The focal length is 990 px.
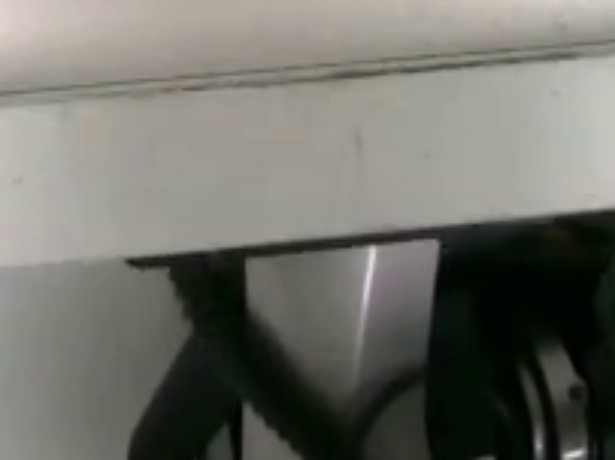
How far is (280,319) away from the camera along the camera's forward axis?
37.5 cm

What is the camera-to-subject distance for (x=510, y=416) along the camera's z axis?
417 millimetres

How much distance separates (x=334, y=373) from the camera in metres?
0.362

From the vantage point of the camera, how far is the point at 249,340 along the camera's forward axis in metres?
0.374

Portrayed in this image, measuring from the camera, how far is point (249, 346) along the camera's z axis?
37.3 cm

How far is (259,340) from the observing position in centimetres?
37.7

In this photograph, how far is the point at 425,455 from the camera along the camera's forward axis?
37.6 cm

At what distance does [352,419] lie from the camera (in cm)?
36.2
